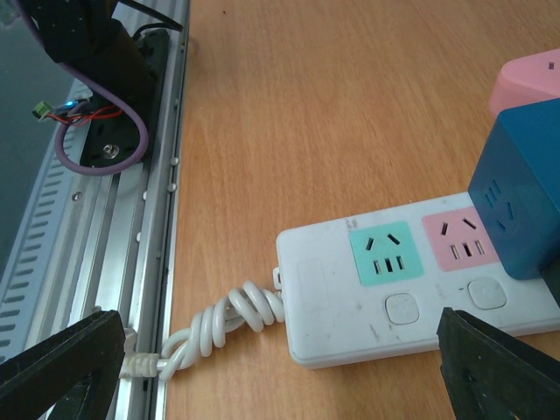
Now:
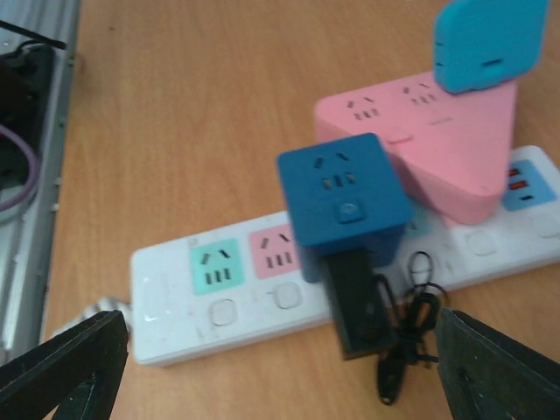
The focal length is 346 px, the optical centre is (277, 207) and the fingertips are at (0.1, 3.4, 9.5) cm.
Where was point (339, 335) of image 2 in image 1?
out of view
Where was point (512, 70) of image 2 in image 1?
out of view
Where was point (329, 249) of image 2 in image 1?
out of view
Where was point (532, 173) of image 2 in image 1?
out of view
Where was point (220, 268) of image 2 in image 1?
[391, 255]
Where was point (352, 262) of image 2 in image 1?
out of view
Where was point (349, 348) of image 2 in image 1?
out of view
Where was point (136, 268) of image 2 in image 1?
[283, 251]
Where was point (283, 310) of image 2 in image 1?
[483, 311]
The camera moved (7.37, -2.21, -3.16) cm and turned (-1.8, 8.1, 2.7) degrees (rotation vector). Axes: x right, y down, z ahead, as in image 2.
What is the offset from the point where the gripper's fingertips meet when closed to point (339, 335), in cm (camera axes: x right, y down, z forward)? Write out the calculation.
Match in image 1: out of view, so can't triangulate
Estimated depth ~ 15.9 cm
Right of the camera = (x - centre x) * depth / focal length = (339 - 277) * 15.9 / 346 = 2.8 cm
Down from the camera = (y - centre y) * depth / focal length = (335 - 207) * 15.9 / 346 = 5.9 cm
From the fingertips = (right, down, depth) - fingertips = (2.8, 5.9, 15.9) - (0.1, 3.4, 9.5) = (2.7, 2.5, 6.4) cm
Between the fingers? no
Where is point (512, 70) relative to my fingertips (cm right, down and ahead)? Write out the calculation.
Match in image 1: out of view, so can't triangulate
Estimated depth ~ 22.6 cm
Right of the camera ~ 15.6 cm
Down from the camera ~ -9.1 cm
From the fingertips = (right, down, depth) - fingertips = (15.6, -9.1, 22.6) - (0.1, 3.4, 9.5) = (15.5, -12.5, 13.1) cm
Between the fingers? no
